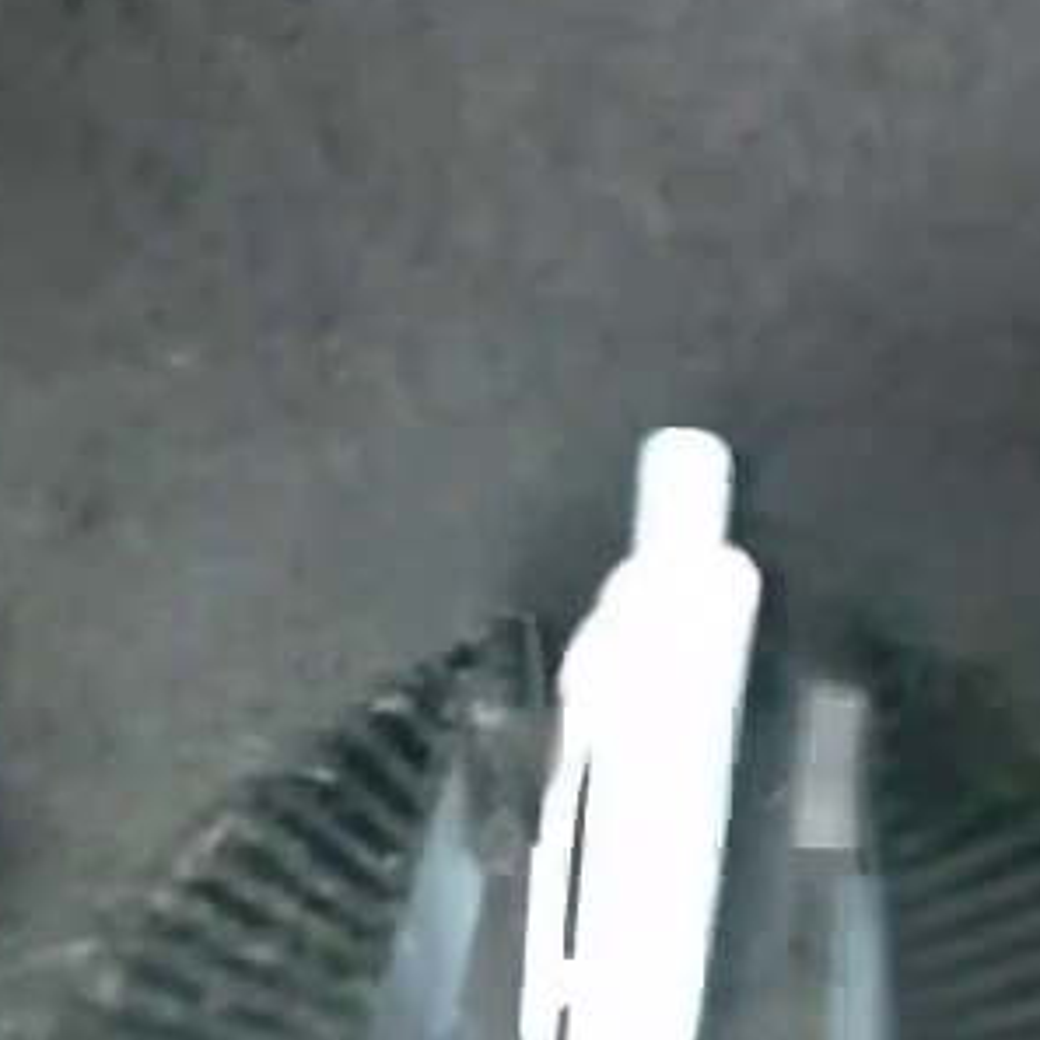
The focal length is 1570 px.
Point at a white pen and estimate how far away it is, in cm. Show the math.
Position in the image: (632, 838)
Opposite edges: (528, 863), (719, 889)
Apparent size = √((719 - 528)² + (889 - 863)²) = 193 px
Real size ≈ 1.6 cm
Distance from the camera = focal length × real size / apparent size = 1570 × 1.6 / 193 = 13.0 cm
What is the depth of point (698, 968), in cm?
13.0
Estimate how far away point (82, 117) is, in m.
0.100
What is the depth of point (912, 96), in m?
0.095
